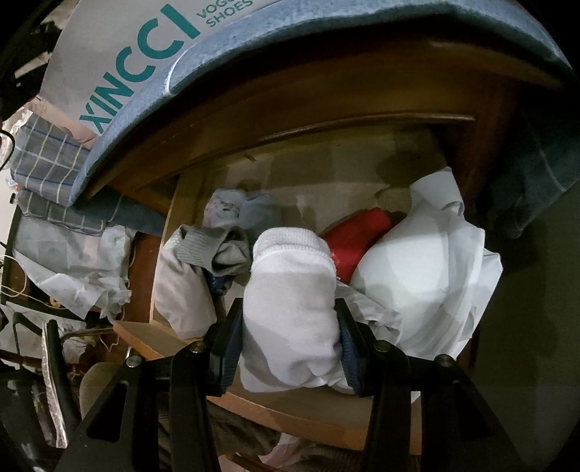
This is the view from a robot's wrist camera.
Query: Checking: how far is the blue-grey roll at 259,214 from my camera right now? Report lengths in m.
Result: About 0.273 m.
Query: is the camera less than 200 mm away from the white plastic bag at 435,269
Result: Yes.
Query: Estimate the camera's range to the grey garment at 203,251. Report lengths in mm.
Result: About 219 mm.
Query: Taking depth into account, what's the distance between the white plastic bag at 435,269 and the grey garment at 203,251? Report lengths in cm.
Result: About 20.9 cm.
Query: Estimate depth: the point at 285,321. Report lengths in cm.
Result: About 9.9 cm.
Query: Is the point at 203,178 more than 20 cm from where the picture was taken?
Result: Yes.
